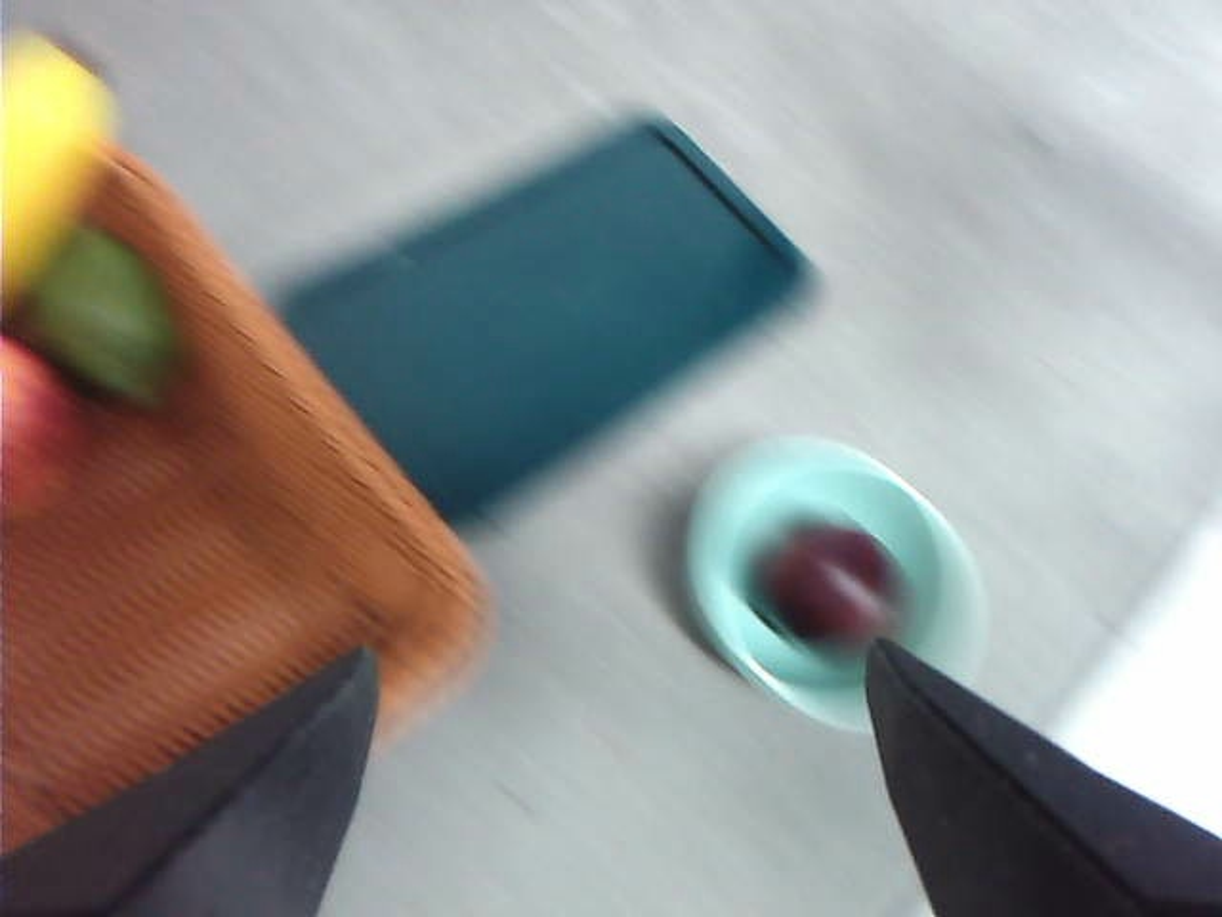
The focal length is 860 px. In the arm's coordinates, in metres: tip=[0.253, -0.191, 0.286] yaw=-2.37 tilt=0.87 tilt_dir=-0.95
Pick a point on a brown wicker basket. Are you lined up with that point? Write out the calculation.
Brown wicker basket: at (235, 539)
Spot straight below the gripper: (515, 844)
Offset right in the image ≈ -0.126 m
Offset up in the image ≈ 0.116 m
Image right, in the arm's axes = (cos(yaw), sin(yaw)) = (cos(-2.37), sin(-2.37)) = (-0.717, -0.697)
Image up, in the arm's axes = (-sin(yaw), cos(yaw)) = (0.697, -0.717)
Move = offset right × image right + offset up × image up = -0.126 × (-0.717, -0.697) + 0.116 × (0.697, -0.717) = (0.171, 0.005) m
New position = tip + move = (0.253, -0.191) + (0.171, 0.005) = (0.424, -0.186) m
Length of the move = √(0.171² + 0.005²) = 0.171 m
Lined up (within 0.02 m)? 0.171 ≥ 0.02, so no
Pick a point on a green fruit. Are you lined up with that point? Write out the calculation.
Green fruit: at (100, 319)
Spot straight below the gripper: (515, 844)
Offset right in the image ≈ -0.179 m
Offset up in the image ≈ 0.183 m
Image right, in the arm's axes = (cos(yaw), sin(yaw)) = (cos(-2.37), sin(-2.37)) = (-0.717, -0.697)
Image up, in the arm's axes = (-sin(yaw), cos(yaw)) = (0.697, -0.717)
Move = offset right × image right + offset up × image up = -0.179 × (-0.717, -0.697) + 0.183 × (0.697, -0.717) = (0.256, -0.006) m
New position = tip + move = (0.253, -0.191) + (0.256, -0.006) = (0.509, -0.197) m
Length of the move = √(0.256² + (-0.006)²) = 0.256 m
Lined up (within 0.02 m)? 0.256 ≥ 0.02, so no
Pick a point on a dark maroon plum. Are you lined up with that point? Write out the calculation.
Dark maroon plum: at (829, 583)
Spot straight below the gripper: (515, 844)
Offset right in the image ≈ 0.127 m
Offset up in the image ≈ 0.100 m
Image right, in the arm's axes = (cos(yaw), sin(yaw)) = (cos(-2.37), sin(-2.37)) = (-0.717, -0.697)
Image up, in the arm's axes = (-sin(yaw), cos(yaw)) = (0.697, -0.717)
Move = offset right × image right + offset up × image up = 0.127 × (-0.717, -0.697) + 0.100 × (0.697, -0.717) = (-0.021, -0.160) m
New position = tip + move = (0.253, -0.191) + (-0.021, -0.160) = (0.232, -0.351) m
Length of the move = √((-0.021)² + (-0.160)²) = 0.161 m
Lined up (within 0.02 m)? 0.161 ≥ 0.02, so no
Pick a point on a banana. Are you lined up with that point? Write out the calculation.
Banana: at (58, 106)
Spot straight below the gripper: (515, 844)
Offset right in the image ≈ -0.196 m
Offset up in the image ≈ 0.245 m
Image right, in the arm's axes = (cos(yaw), sin(yaw)) = (cos(-2.37), sin(-2.37)) = (-0.717, -0.697)
Image up, in the arm's axes = (-sin(yaw), cos(yaw)) = (0.697, -0.717)
Move = offset right × image right + offset up × image up = -0.196 × (-0.717, -0.697) + 0.245 × (0.697, -0.717) = (0.311, -0.039) m
New position = tip + move = (0.253, -0.191) + (0.311, -0.039) = (0.564, -0.230) m
Length of the move = √(0.311² + (-0.039)²) = 0.313 m
Lined up (within 0.02 m)? 0.313 ≥ 0.02, so no
